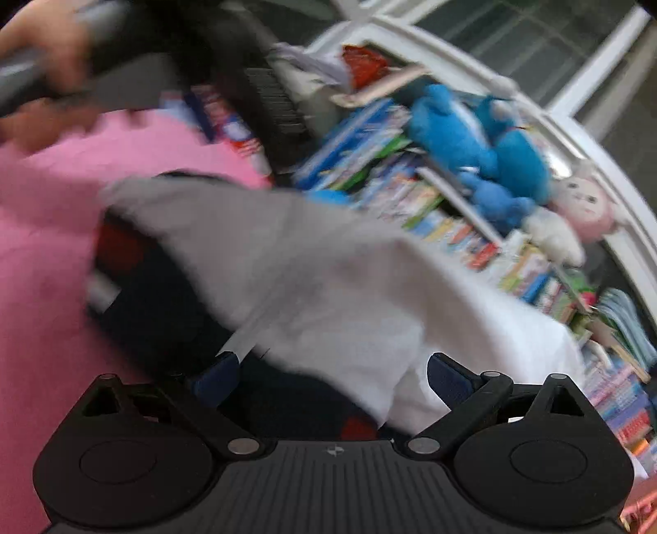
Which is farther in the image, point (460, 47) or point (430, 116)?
point (460, 47)

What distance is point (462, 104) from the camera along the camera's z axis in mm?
457

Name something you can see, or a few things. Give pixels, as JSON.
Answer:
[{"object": "white fabric", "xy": [328, 287]}]

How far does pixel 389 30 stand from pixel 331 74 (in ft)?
1.36

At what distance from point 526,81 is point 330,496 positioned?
38.67 inches

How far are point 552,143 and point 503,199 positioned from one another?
278mm

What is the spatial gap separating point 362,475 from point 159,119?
0.57 metres

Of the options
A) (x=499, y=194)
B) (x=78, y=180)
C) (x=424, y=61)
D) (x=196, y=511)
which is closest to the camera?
(x=196, y=511)

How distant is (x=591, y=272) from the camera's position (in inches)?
20.23

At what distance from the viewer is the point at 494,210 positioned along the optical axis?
0.47 m

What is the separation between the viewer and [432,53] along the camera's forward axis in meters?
0.61

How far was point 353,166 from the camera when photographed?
50.0 centimetres

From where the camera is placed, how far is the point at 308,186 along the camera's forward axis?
513 mm

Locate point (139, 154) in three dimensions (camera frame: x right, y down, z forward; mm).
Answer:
(-211, -140, 267)

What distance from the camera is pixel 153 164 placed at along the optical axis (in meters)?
0.28

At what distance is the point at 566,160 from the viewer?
508 mm

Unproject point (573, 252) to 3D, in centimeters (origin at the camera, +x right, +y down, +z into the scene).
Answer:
(44.1, -5.7, 44.5)
